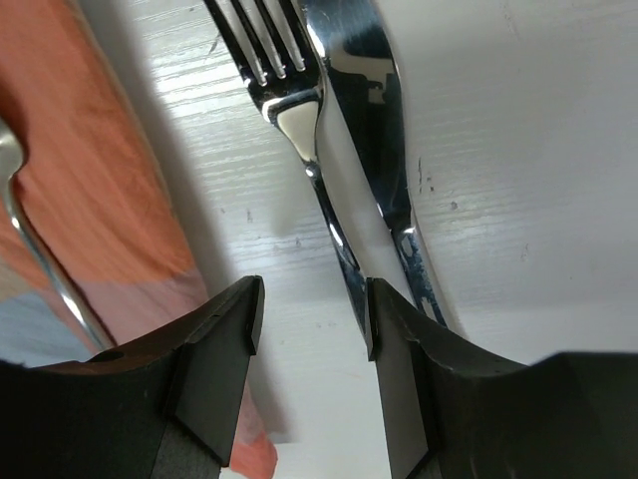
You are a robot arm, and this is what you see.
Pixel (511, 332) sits 0.18 m from the camera.
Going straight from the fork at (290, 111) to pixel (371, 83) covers 0.03 m.
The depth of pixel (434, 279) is 0.17 m.
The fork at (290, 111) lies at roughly 0.14 m from the camera.
